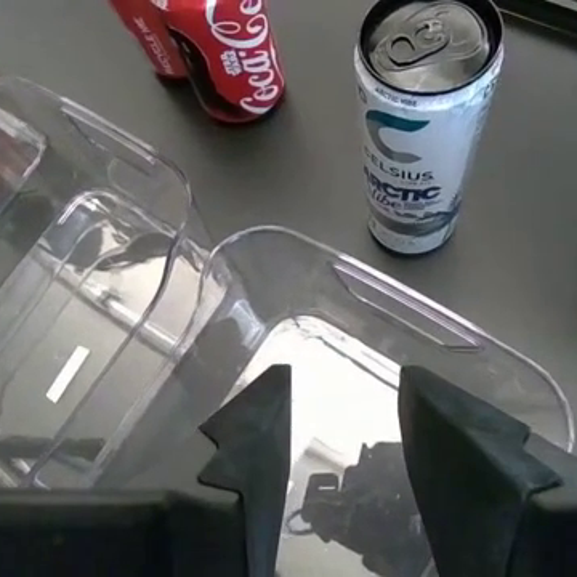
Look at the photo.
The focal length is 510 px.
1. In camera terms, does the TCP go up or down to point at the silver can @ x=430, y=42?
Shift up, then it points at the silver can @ x=430, y=42.
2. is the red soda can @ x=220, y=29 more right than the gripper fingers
nope
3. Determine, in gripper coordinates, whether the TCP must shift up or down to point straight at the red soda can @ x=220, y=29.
In the gripper frame, pointing straight at the red soda can @ x=220, y=29 requires the gripper to move up.
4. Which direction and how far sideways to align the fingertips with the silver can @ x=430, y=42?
3.9 cm right to line up with the silver can @ x=430, y=42.
